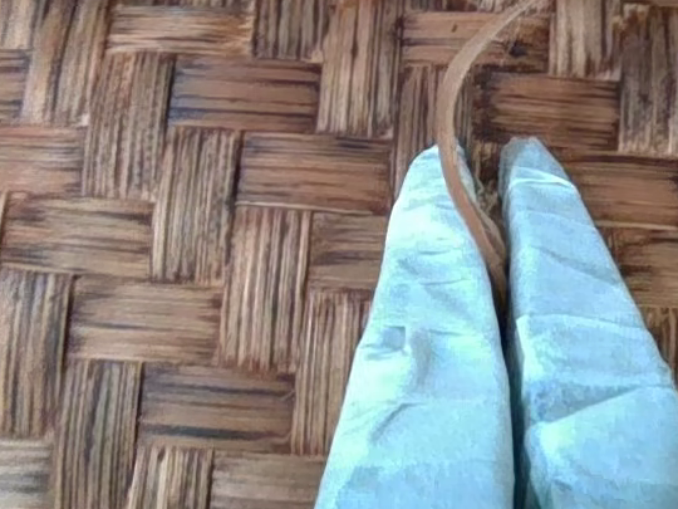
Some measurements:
Pixel (201, 347) lies at roughly 15 cm from the camera.
The lid at (108, 165) is at a depth of 15 cm.
The vector from the lid at (108, 165) to pixel (60, 377) has a length of 4 cm.
The camera sees pixel (99, 492) at a depth of 15 cm.
The camera is separated from pixel (60, 377) by 15 cm.
The z-distance from the camera to pixel (313, 91) is 15 cm.
The segment joining pixel (445, 65) and pixel (99, 492) has a length of 10 cm.
